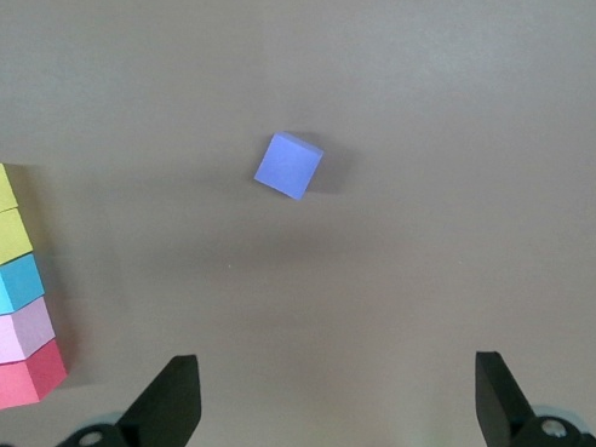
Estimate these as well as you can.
Prompt: how much further does the gripper need to advance to be level with the blue block at pixel x=291, y=159
Use a full sentence.
Response: Measured along the approach axis, the fingertips are short of the blue block at pixel x=291, y=159 by 39 centimetres.

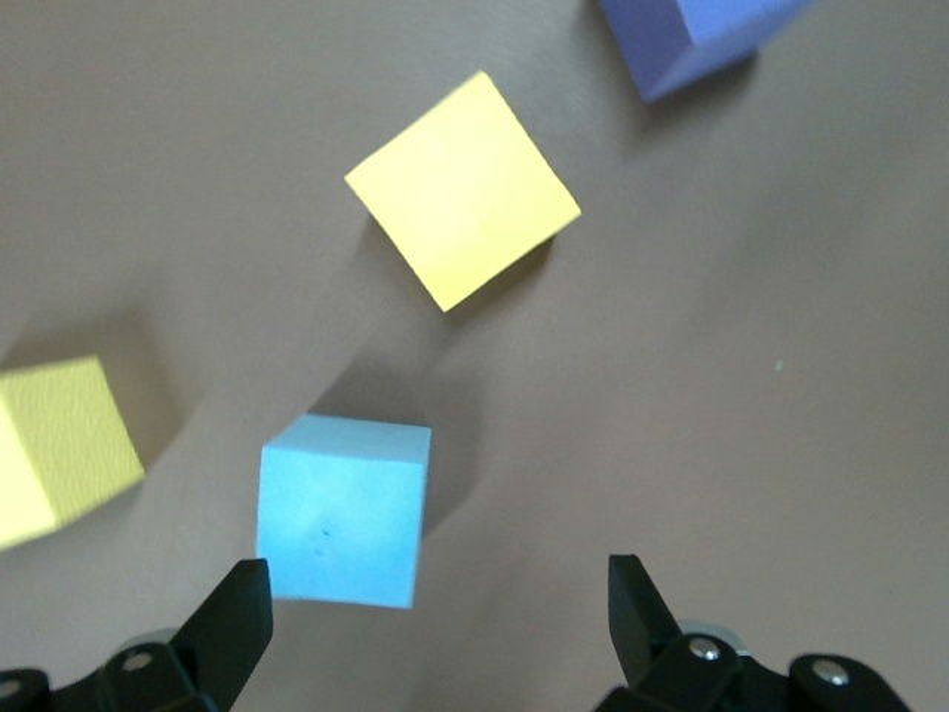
Prompt: how much further does the gripper need to advance to be level with the blue block at pixel x=341, y=508
Use a full sentence.
Response: Measured along the approach axis, the fingertips are short of the blue block at pixel x=341, y=508 by 5 centimetres.

